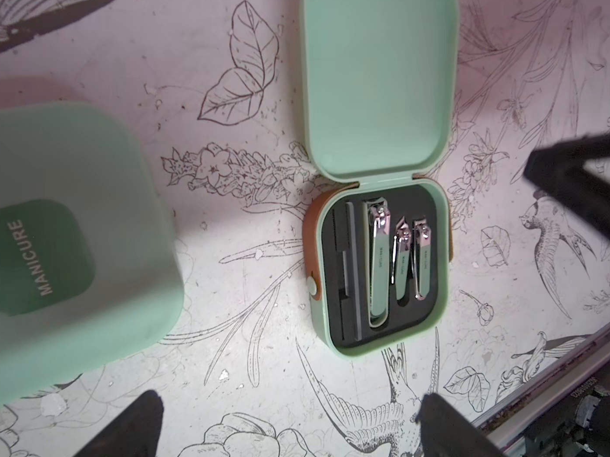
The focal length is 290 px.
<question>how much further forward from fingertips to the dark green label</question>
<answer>Approximately 4.3 cm</answer>
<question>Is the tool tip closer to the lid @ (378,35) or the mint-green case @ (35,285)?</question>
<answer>The mint-green case</answer>
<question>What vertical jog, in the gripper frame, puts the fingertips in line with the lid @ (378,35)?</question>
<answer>Up by 11.6 cm</answer>
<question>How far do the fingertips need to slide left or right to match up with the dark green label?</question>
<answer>Left by 11.0 cm</answer>
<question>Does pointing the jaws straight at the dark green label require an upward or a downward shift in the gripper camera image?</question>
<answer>Up</answer>
